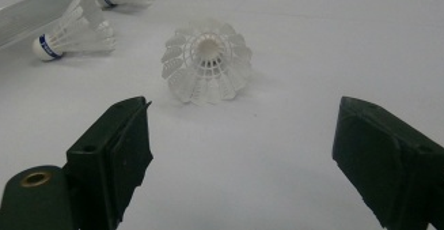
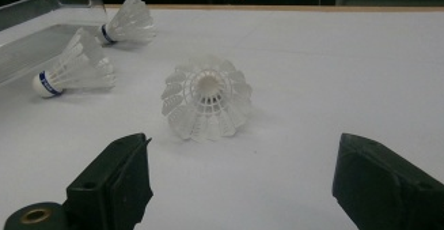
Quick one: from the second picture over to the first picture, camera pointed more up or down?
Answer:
Down
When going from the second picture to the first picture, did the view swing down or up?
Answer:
Down
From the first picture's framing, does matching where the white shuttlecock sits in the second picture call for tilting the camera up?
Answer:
Yes
